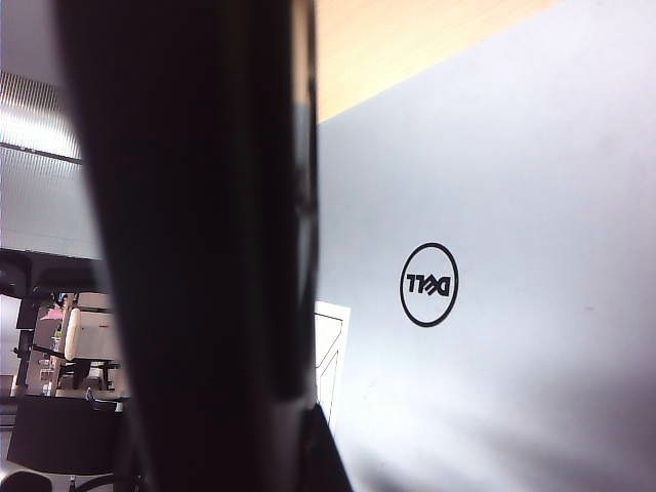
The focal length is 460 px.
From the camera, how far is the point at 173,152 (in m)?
0.049

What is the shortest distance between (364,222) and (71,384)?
5.512 meters

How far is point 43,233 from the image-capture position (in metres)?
4.549

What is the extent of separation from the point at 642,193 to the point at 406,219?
11.4 cm

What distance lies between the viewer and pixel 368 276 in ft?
0.867

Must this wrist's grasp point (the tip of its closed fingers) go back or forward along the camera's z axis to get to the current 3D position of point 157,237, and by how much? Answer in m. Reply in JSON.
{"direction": "back", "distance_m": 0.045}

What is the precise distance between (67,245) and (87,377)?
134.9 cm

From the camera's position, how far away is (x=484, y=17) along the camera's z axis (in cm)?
24.9

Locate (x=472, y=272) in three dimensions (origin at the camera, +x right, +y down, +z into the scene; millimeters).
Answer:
(59, 12, 198)

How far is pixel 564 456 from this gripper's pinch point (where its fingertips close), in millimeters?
106

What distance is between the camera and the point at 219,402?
0.057 metres

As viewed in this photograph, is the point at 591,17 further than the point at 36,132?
No

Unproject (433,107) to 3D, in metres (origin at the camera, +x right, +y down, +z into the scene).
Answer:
(0.050, -0.070, 0.237)

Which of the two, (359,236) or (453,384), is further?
(359,236)

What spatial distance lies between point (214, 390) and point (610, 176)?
0.483 feet

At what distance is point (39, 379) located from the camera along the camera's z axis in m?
5.074

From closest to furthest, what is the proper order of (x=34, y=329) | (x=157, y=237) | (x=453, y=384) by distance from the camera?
1. (x=157, y=237)
2. (x=453, y=384)
3. (x=34, y=329)

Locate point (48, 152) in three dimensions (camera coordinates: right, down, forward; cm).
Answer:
(-261.0, -84.5, 428.6)

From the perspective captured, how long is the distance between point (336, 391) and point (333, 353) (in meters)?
0.022

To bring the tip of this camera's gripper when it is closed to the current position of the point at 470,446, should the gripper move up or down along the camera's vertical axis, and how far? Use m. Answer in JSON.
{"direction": "down", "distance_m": 0.043}

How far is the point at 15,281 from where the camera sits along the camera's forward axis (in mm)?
1173

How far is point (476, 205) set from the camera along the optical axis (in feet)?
0.661

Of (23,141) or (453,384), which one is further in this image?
(23,141)

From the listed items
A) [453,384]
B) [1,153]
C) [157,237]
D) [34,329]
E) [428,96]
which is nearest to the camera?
[157,237]

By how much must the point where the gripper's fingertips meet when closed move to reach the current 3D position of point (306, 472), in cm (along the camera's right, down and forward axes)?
(0.5, 0.0, -1.9)

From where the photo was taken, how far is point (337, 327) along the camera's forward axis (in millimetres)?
285
